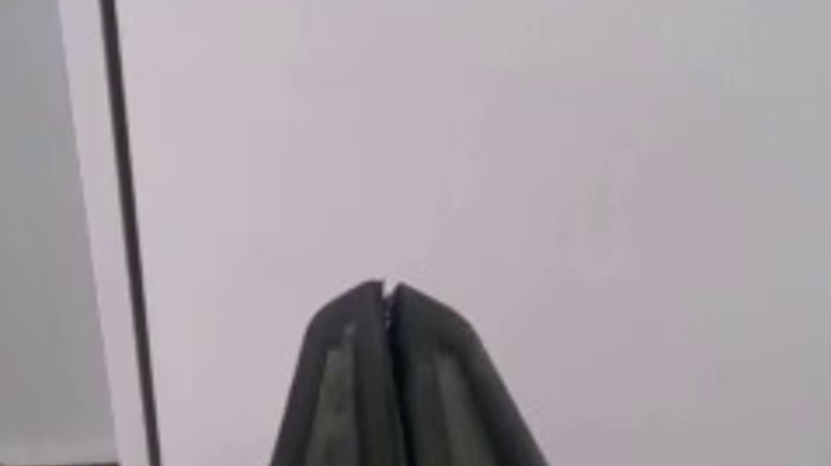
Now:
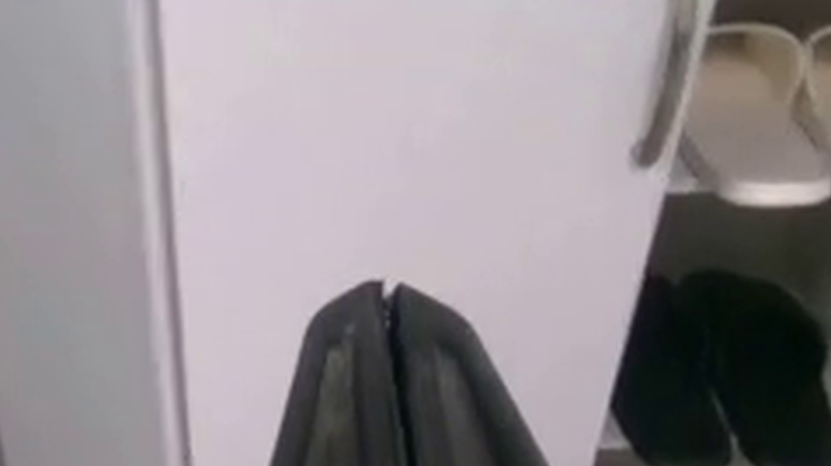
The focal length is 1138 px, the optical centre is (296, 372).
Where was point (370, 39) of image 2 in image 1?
out of view
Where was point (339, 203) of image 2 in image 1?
out of view
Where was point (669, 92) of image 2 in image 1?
out of view
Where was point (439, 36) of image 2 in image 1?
out of view
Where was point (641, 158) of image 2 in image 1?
out of view
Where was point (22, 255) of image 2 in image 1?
out of view
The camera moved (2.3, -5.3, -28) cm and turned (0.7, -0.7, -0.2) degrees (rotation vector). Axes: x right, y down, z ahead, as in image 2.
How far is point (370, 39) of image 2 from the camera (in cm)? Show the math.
Match in image 1: out of view, so can't triangulate
Estimated depth: about 44.4 cm
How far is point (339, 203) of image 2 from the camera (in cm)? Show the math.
Match in image 1: out of view, so can't triangulate
Estimated depth: about 48.9 cm
